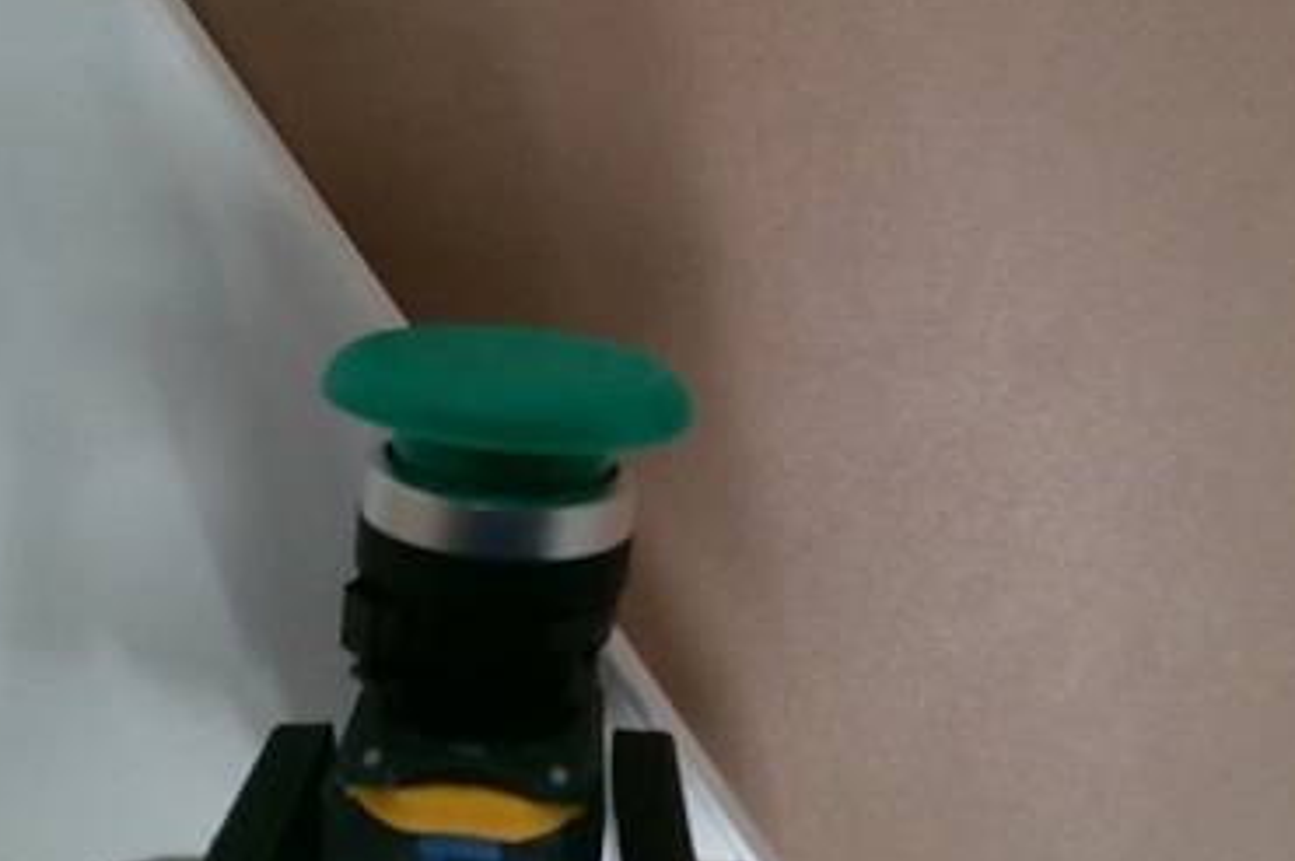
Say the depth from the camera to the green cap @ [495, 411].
136mm
